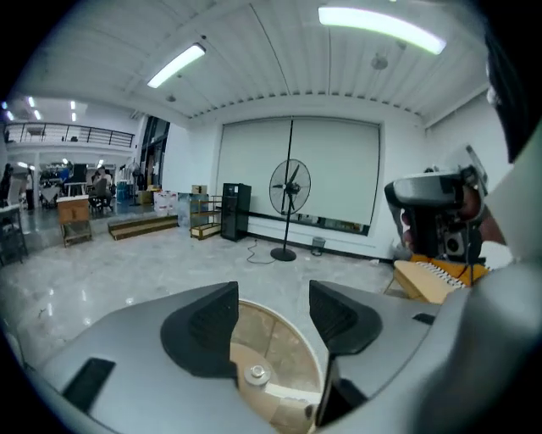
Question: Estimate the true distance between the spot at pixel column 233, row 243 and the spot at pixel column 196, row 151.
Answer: 9.0 feet

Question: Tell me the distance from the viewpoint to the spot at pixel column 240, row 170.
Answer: 9.3 feet

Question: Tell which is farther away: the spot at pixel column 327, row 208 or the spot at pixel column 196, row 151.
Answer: the spot at pixel column 196, row 151

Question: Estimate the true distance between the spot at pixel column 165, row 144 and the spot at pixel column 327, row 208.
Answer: 20.2 feet

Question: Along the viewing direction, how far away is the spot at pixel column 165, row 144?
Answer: 12.3 feet

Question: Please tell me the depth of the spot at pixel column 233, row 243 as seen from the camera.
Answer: 7.5 feet

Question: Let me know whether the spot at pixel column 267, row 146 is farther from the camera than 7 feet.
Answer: yep

